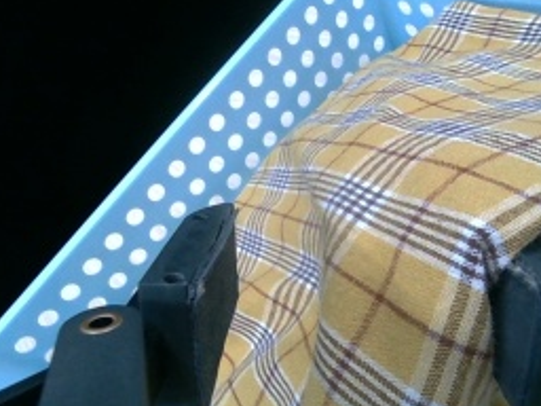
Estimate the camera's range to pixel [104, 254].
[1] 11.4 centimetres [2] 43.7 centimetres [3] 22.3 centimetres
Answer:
3
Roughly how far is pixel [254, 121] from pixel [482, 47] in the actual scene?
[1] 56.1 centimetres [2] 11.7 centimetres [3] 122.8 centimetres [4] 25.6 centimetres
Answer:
2
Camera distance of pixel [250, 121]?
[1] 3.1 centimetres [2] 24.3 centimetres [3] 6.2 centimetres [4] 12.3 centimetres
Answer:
2
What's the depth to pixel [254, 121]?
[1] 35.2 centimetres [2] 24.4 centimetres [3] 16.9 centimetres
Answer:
2
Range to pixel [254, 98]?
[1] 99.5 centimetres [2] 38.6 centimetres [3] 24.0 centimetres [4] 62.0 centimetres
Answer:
3
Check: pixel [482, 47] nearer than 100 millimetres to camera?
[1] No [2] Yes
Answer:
1
